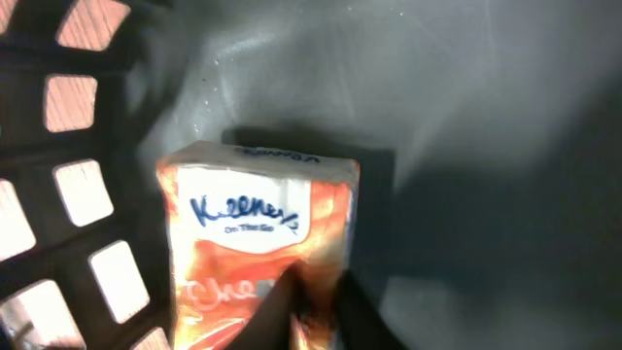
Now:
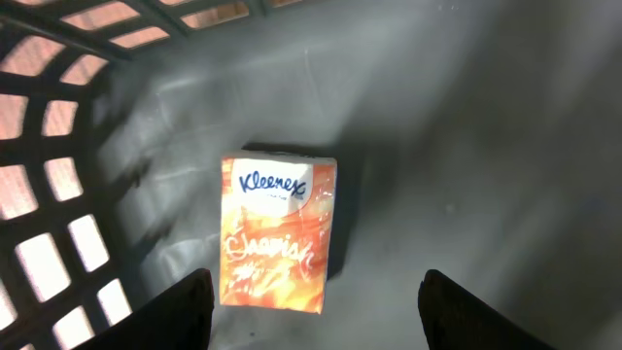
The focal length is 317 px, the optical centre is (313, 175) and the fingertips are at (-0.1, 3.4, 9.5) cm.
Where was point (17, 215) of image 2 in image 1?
out of view
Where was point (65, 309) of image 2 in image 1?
out of view
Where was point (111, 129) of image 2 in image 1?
[154, 118]
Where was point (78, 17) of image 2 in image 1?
out of view
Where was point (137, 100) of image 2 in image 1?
[188, 72]
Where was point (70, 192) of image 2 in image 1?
[92, 213]
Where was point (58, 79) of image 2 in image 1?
[53, 42]
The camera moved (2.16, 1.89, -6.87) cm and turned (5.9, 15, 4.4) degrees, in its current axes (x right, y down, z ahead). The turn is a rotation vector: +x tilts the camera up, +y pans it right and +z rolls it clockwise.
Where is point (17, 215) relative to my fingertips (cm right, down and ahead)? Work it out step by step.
Same point in image 1: out of view, so can't triangulate
Depth ≈ 12.0 cm
Right of the camera ≈ -11.4 cm
Down from the camera ≈ 1.5 cm
Offset = (right, down, depth) - fingertips = (-11.4, 1.5, 12.0) - (-0.1, 3.4, 9.5) = (-11.3, -1.9, 2.5) cm
Between the fingers? no
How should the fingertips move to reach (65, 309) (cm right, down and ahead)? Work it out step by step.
Same point in image 1: out of view, so can't triangulate
Depth ≈ 13.0 cm
Right of the camera ≈ -10.3 cm
Down from the camera ≈ 5.6 cm
Offset = (right, down, depth) - fingertips = (-10.3, 5.6, 13.0) - (-0.1, 3.4, 9.5) = (-10.2, 2.2, 3.5) cm
Between the fingers? no
